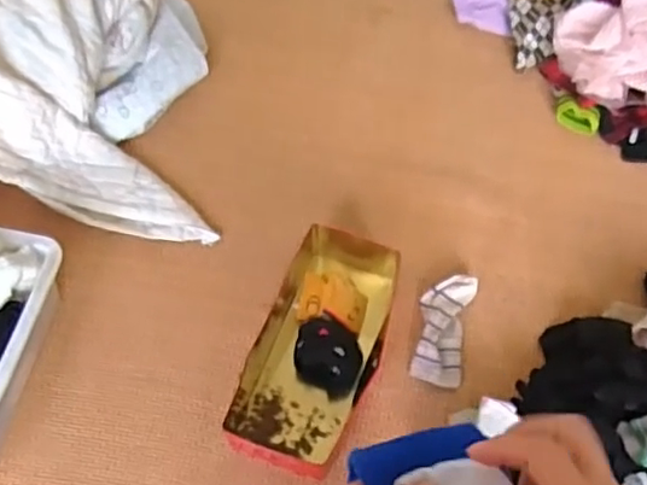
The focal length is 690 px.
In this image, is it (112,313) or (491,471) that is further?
(112,313)

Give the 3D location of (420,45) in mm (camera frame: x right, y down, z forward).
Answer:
(158, -321, 1113)

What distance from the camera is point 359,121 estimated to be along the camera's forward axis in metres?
1.052

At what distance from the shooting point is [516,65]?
1085mm

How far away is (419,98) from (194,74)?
0.344 m

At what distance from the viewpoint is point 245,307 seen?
36.92 inches

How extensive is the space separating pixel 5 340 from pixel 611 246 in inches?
31.21

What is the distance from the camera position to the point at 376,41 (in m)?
1.120

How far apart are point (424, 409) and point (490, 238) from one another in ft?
0.882

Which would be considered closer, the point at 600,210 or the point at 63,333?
the point at 63,333

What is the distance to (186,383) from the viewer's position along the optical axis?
0.888 m

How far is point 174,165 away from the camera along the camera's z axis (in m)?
0.999

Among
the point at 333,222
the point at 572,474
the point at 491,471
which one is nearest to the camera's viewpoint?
the point at 572,474

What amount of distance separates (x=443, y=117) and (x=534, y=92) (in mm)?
156

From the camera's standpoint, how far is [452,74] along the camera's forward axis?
1.081 metres

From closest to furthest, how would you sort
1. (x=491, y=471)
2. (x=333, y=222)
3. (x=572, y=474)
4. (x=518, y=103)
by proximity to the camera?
(x=572, y=474)
(x=491, y=471)
(x=333, y=222)
(x=518, y=103)

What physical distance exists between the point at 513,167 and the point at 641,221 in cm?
20.0

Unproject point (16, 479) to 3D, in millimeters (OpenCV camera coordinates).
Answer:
(-352, 273, 813)

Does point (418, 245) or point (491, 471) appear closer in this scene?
point (491, 471)

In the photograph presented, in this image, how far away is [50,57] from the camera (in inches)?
36.81

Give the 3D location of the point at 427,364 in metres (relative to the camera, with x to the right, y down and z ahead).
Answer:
(0.134, 0.157, 0.877)

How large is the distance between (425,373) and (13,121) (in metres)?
0.635

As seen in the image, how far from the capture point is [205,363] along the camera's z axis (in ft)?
2.963
